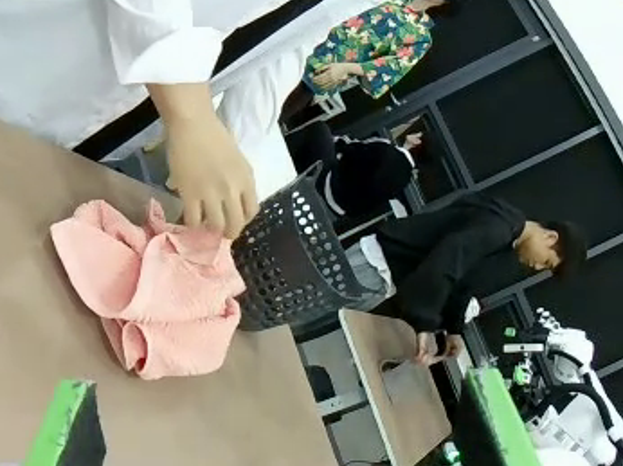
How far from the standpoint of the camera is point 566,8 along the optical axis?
383.5 centimetres

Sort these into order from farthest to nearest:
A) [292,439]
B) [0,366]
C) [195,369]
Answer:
[292,439] > [195,369] > [0,366]

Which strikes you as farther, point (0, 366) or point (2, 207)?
point (2, 207)

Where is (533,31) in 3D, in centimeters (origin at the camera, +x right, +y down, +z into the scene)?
(144.1, -128.4, 391.3)

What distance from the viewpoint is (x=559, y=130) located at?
3.842m

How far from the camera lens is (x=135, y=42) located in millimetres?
640

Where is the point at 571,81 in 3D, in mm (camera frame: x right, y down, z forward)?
(1652, -941, 3843)

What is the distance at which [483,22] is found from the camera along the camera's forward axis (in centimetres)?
403.2

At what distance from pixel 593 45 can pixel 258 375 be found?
3.531 meters

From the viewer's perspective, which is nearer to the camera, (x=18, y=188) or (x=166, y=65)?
(x=166, y=65)

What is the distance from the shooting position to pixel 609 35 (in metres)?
3.733

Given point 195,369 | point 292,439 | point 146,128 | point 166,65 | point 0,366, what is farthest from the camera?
point 292,439

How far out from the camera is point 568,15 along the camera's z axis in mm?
3825

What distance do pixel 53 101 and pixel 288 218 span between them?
41.0 cm

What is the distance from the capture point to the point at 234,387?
3.345ft

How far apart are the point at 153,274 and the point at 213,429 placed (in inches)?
10.73

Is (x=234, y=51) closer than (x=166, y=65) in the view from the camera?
No

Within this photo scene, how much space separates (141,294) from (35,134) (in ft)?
0.905

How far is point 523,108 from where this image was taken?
3.927 metres

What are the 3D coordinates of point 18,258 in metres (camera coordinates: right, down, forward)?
(-0.322, 0.030, 0.673)

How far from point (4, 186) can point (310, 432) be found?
2.508 feet

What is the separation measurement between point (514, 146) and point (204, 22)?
3465 millimetres

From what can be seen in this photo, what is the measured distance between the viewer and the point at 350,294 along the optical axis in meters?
1.093
